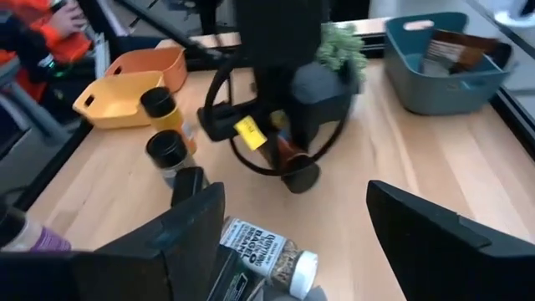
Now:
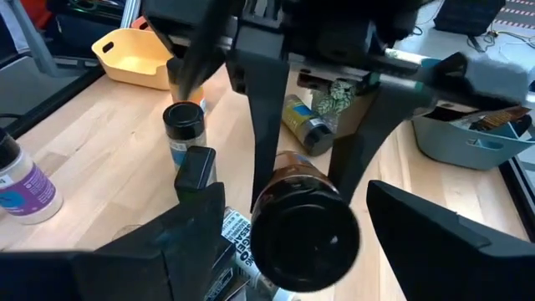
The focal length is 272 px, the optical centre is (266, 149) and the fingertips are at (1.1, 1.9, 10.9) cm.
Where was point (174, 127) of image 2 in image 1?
[159, 157]
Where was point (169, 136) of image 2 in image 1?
[158, 167]
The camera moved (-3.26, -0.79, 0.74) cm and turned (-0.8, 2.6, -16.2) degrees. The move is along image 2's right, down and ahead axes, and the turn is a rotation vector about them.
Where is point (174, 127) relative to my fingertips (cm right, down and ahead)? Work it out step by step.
In image 1: (159, 157)
Lens distortion: small
Corrected for the turn = (159, 157) rotated by (0.8, -2.6, 16.2) degrees = (147, 121)
Parallax in x = 147 - 174 = -27 px
Pixels from centre = 147 - 266 = -119 px
Depth = (focal length * move right - pixels from centre * move ahead) / parallax = (272 * (-3.26) - (-119) * 0.74) / (-27) = (-886.72 - (-88.06)) / (-27) = -798.66 / (-27) = 29.6 cm
Right of the camera = (x - centre x) * depth / focal length = (174 - 266) * 29.6 / 272 = -10.0 cm
Down from the camera = (y - centre y) * depth / focal length = (127 - 149) * 29.6 / 272 = -2.4 cm
From the fingertips = (right, down, depth) - fingertips = (-10.0, -2.4, 29.6) - (1.1, 1.9, 10.9) = (-11.1, -4.3, 18.7) cm
Would closing now pinch that exact spot? no
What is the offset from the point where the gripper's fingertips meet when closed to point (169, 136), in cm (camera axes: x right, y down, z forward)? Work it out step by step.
In image 1: (158, 167)
Lens distortion: small
Corrected for the turn = (158, 167) rotated by (0.8, -2.6, 16.2) degrees = (143, 130)
Parallax in x = 143 - 169 = -26 px
Pixels from centre = 143 - 266 = -123 px
Depth = (focal length * move right - pixels from centre * move ahead) / parallax = (272 * (-3.26) - (-123) * 0.74) / (-26) = (-886.72 - (-91.02)) / (-26) = -795.7 / (-26) = 30.6 cm
Right of the camera = (x - centre x) * depth / focal length = (169 - 266) * 30.6 / 272 = -10.9 cm
Down from the camera = (y - centre y) * depth / focal length = (136 - 149) * 30.6 / 272 = -1.5 cm
From the fingertips = (right, down, depth) - fingertips = (-10.9, -1.5, 30.6) - (1.1, 1.9, 10.9) = (-12.0, -3.4, 19.7) cm
Would closing now pinch that exact spot? no
